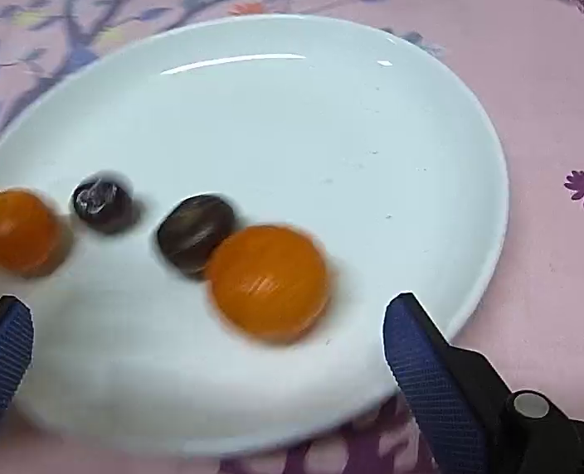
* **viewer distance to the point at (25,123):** 0.258 m
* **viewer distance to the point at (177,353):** 0.190 m
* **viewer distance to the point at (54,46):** 0.355 m
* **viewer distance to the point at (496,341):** 0.181 m
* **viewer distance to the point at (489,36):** 0.296 m
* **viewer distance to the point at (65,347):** 0.194 m
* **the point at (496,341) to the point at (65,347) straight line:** 0.170 m
